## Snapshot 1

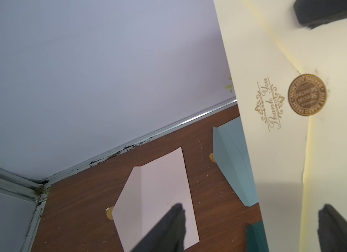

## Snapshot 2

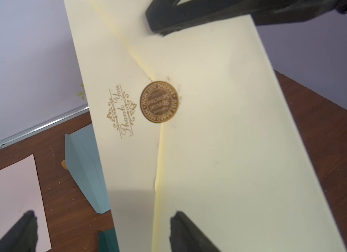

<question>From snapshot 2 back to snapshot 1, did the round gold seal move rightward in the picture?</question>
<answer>Yes.</answer>
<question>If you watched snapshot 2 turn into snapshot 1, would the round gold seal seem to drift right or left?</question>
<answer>Right.</answer>
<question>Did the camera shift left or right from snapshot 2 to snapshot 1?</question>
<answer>Left.</answer>
